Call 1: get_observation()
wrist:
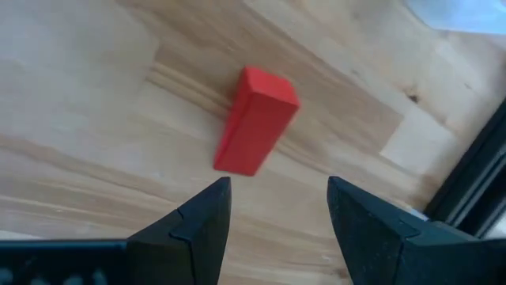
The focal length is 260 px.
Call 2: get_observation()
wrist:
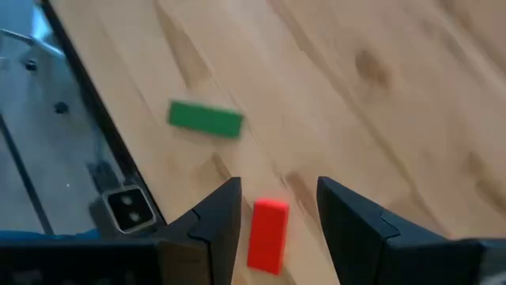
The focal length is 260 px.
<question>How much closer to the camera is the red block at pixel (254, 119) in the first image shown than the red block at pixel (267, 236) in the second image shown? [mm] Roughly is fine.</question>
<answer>82mm</answer>
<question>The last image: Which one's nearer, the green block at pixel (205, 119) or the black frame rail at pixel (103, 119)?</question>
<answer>the green block</answer>
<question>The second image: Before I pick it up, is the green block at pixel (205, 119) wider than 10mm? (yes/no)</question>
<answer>yes</answer>
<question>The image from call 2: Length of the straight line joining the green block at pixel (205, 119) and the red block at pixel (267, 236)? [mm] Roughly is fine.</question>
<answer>121mm</answer>
